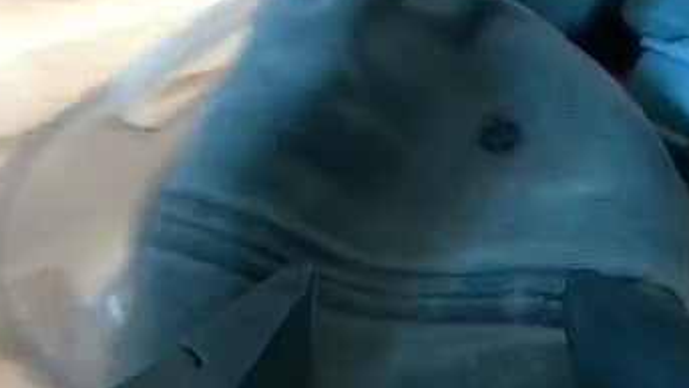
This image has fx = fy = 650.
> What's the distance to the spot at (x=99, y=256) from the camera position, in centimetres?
23
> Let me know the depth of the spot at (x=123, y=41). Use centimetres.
26
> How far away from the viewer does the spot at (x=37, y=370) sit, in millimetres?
215
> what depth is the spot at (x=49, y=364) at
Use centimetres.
22
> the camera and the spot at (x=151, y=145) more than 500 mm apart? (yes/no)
no
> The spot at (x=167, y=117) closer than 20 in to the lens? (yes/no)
yes
